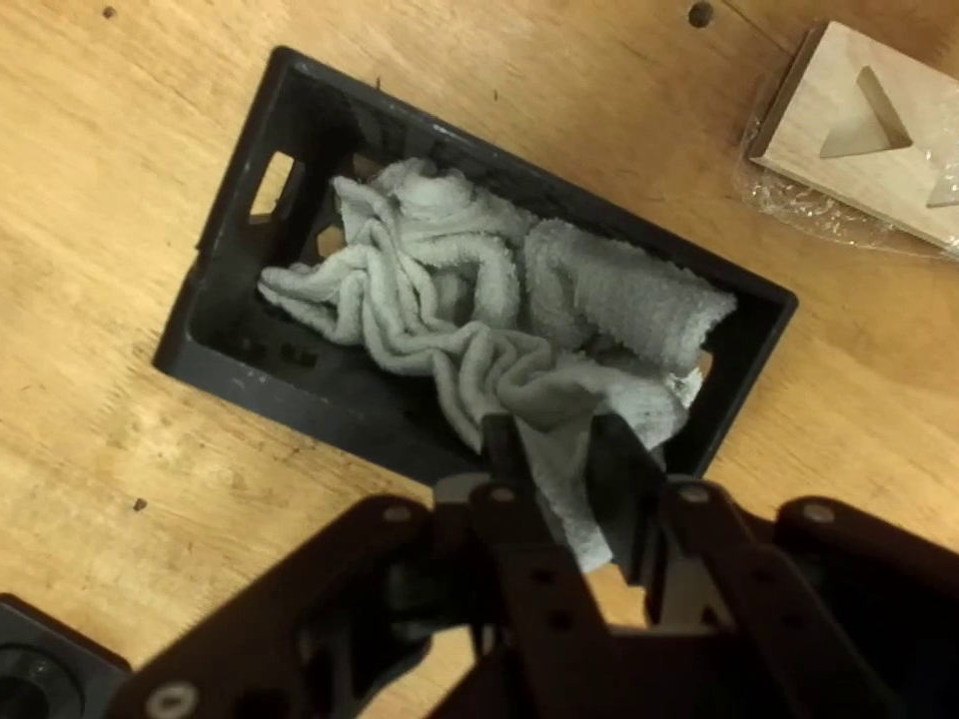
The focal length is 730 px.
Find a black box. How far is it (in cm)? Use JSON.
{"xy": [236, 348], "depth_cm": 17.7}
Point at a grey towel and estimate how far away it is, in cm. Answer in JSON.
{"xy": [497, 303], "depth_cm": 22.5}
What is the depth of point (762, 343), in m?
0.174
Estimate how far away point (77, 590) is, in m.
0.327
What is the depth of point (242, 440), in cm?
31.4
